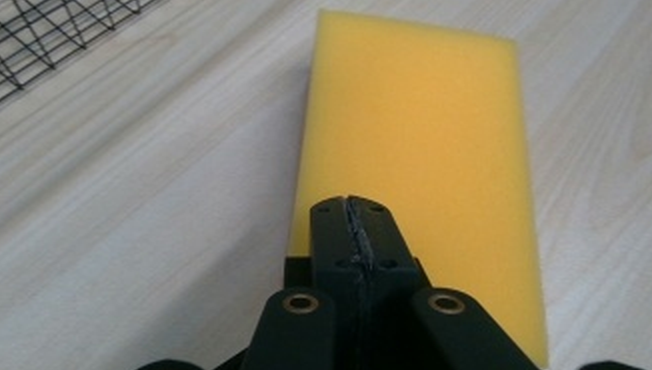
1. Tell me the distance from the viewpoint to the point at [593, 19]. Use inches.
Roughly 8.4 inches
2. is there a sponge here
Yes
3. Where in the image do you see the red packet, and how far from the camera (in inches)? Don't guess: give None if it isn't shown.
None
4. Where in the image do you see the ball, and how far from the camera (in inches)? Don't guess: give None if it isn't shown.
None
